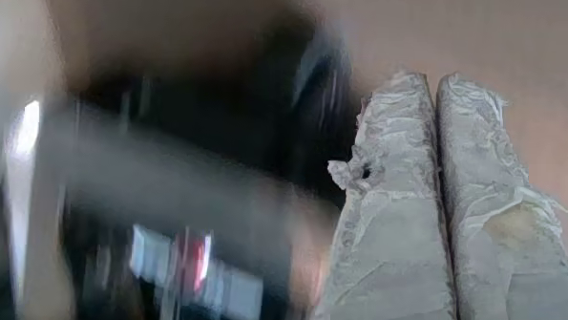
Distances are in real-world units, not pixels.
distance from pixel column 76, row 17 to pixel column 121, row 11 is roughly 3 inches
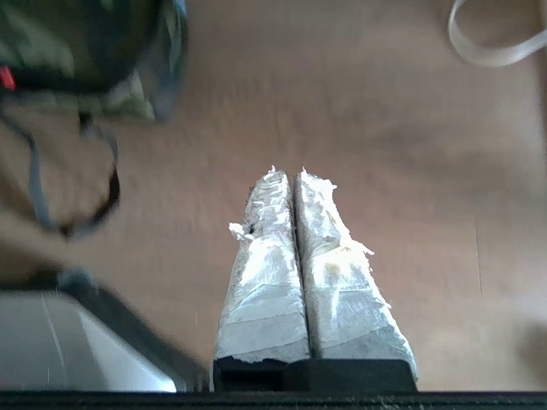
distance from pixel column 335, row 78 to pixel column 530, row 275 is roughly 18 inches
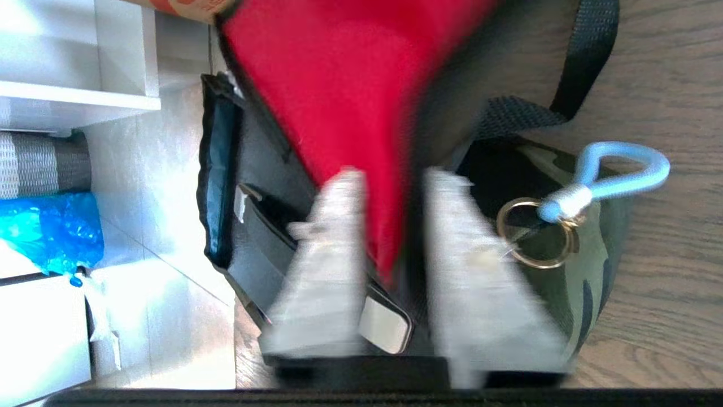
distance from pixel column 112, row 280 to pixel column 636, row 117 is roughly 67 inches
